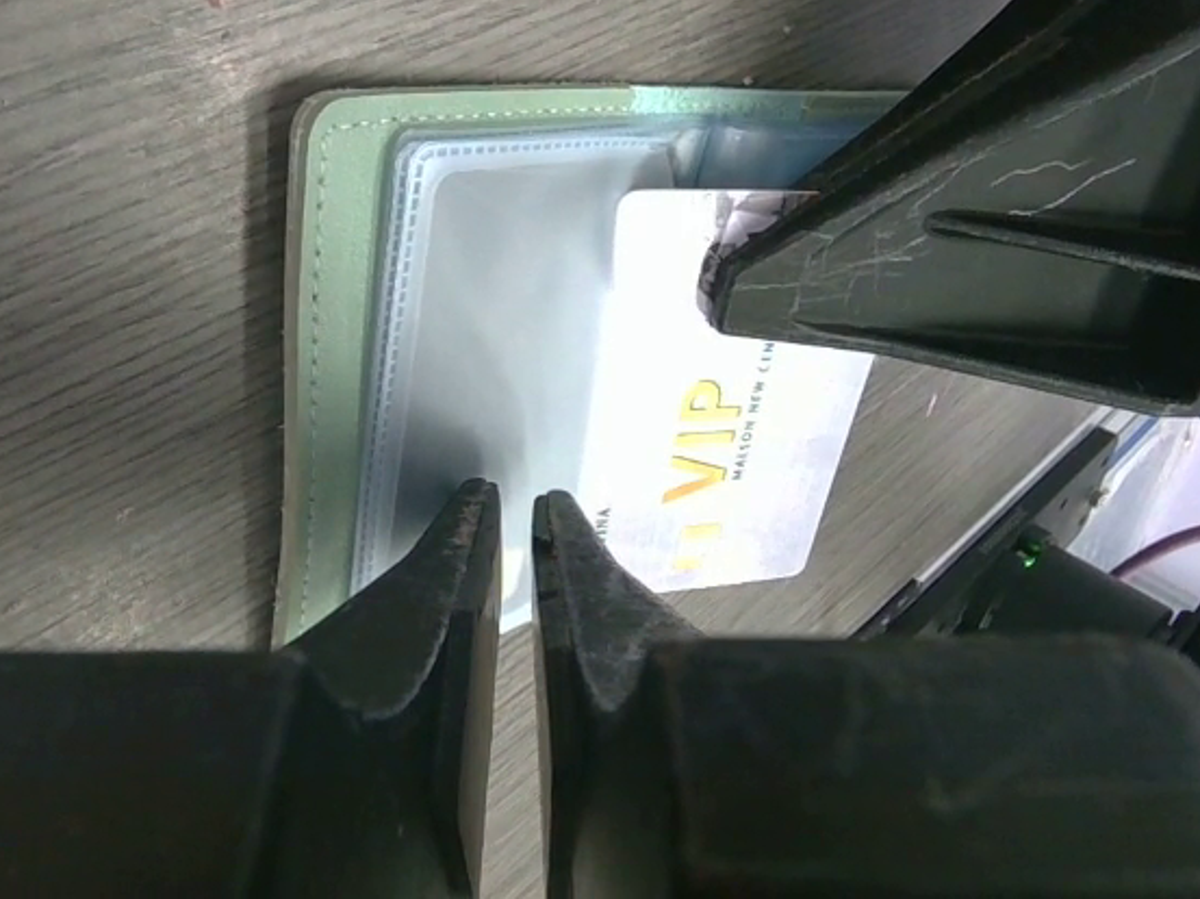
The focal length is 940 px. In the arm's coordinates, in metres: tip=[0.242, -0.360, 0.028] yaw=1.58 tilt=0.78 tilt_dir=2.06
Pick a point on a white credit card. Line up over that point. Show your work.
White credit card: at (719, 411)
Going straight down, the gripper lands at: (459, 460)
Gap right in the picture ≈ 0.051 m
Gap up in the picture ≈ -0.004 m
Picture right, in the arm's axes = (cos(yaw), sin(yaw)) = (cos(1.58), sin(1.58)) = (-0.009, 1.000)
Picture up, in the arm's axes = (-sin(yaw), cos(yaw)) = (-1.000, -0.009)
Move = gap right × picture right + gap up × picture up = 0.051 × (-0.009, 1.000) + (-0.004) × (-1.000, -0.009) = (0.004, 0.051) m
Target = tip + move = (0.242, -0.360) + (0.004, 0.051) = (0.246, -0.309) m
Distance to move = √(0.004² + 0.051²) = 0.051 m
Lined up to begin with (within 0.02 m)? 0.051 ≥ 0.02, so no
